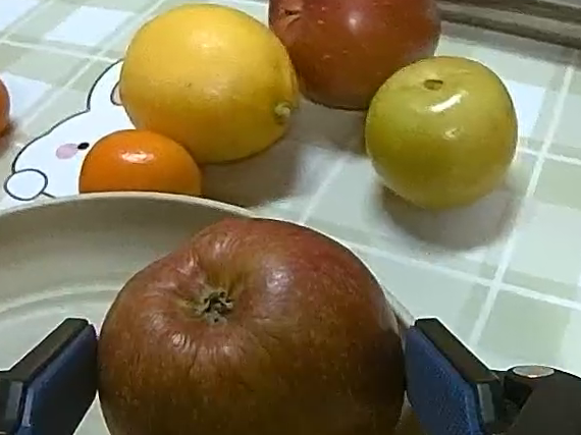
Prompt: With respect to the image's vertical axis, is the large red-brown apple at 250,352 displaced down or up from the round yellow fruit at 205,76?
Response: Down

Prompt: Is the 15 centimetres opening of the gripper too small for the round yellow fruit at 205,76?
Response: No

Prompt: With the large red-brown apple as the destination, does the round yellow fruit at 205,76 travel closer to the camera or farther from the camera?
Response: Closer

